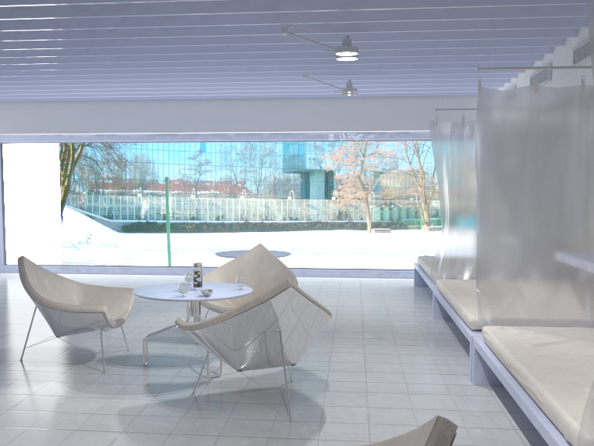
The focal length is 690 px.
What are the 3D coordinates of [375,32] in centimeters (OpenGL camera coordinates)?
(62, 149, -550)

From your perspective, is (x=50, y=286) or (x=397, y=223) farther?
(x=397, y=223)

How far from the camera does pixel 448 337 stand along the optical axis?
5.79 metres

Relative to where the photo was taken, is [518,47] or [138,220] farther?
[138,220]

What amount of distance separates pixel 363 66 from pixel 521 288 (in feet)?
11.7

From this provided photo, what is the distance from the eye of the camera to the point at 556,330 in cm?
412

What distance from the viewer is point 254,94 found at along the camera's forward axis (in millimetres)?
9434

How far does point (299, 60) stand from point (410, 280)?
3752 mm

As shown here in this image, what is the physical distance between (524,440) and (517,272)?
124 cm

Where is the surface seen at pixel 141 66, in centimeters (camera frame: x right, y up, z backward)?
(-158, 159, -707)

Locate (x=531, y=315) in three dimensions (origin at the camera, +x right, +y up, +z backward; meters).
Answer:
(1.48, -0.59, -4.39)

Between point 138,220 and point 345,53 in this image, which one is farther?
point 138,220

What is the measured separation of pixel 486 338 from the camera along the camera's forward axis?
13.4ft

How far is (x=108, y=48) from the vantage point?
6.37 meters

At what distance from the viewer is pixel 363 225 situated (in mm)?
11207

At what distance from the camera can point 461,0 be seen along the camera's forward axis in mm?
4739

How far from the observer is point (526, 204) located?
14.3 feet

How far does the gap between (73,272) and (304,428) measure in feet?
23.6

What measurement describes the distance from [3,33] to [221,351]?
11.8ft

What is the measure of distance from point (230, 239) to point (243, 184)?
3.04ft

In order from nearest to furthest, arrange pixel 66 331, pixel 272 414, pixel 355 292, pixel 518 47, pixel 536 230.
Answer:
pixel 272 414 → pixel 536 230 → pixel 66 331 → pixel 518 47 → pixel 355 292

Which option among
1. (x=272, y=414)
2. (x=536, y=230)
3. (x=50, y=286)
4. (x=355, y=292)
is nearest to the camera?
(x=272, y=414)

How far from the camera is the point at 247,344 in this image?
12.4ft
